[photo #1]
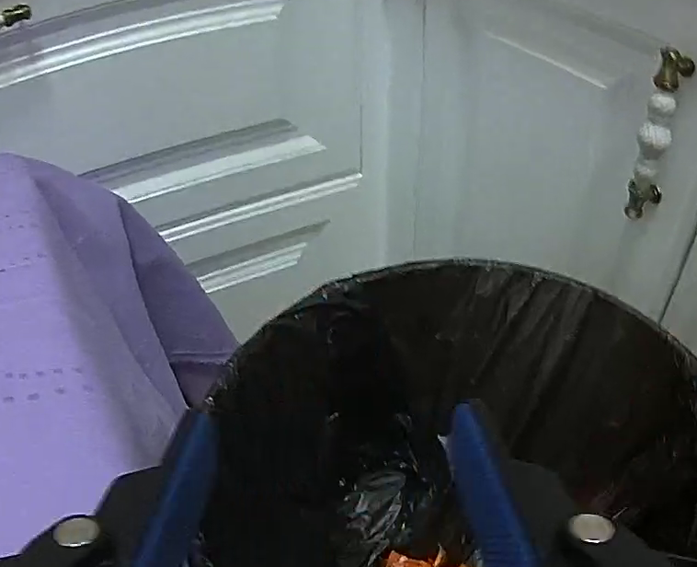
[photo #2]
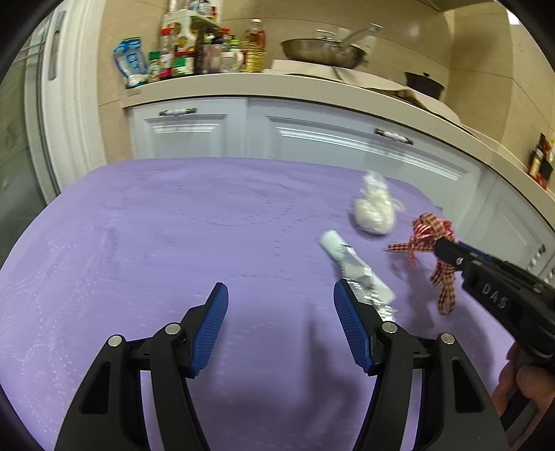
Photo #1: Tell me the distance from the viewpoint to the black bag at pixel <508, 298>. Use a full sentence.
The black bag at pixel <508, 298> lies at roughly 0.339 m from the camera.
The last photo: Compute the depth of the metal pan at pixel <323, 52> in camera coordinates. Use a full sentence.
The metal pan at pixel <323, 52> lies at roughly 0.491 m from the camera.
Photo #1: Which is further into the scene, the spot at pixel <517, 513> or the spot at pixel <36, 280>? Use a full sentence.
For the spot at pixel <517, 513> versus the spot at pixel <36, 280>, the deeper object is the spot at pixel <36, 280>.
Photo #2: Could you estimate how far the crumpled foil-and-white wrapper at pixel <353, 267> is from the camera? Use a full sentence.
Measured from the camera, the crumpled foil-and-white wrapper at pixel <353, 267> is 0.172 m away.
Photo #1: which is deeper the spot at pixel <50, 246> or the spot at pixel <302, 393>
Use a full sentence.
From the camera's viewpoint, the farther of the spot at pixel <50, 246> and the spot at pixel <302, 393> is the spot at pixel <302, 393>.
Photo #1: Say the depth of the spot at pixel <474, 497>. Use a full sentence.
As far as I can tell, the spot at pixel <474, 497> is 0.098 m from the camera.
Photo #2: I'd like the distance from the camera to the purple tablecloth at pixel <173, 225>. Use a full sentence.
Along the camera's viewing axis, the purple tablecloth at pixel <173, 225> is 0.224 m out.
